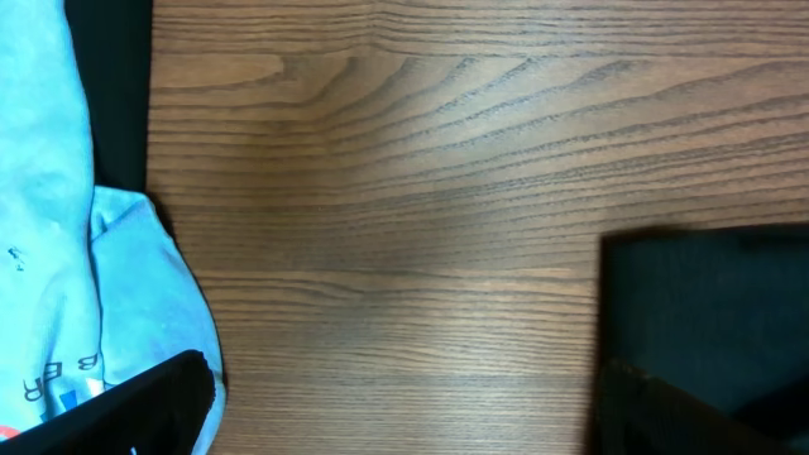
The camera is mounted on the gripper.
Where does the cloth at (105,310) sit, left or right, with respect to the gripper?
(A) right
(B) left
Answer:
B
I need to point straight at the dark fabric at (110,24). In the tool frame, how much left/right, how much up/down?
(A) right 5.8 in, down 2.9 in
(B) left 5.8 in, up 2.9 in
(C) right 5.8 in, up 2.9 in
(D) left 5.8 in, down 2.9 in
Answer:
B
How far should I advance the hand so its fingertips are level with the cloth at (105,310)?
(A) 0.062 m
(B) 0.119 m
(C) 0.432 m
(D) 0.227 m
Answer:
B
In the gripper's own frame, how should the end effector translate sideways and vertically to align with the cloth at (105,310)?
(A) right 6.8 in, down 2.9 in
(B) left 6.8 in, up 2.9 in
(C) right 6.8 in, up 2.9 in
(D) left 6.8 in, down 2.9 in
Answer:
D
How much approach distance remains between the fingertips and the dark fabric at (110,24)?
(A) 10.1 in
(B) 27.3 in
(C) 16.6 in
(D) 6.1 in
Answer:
D
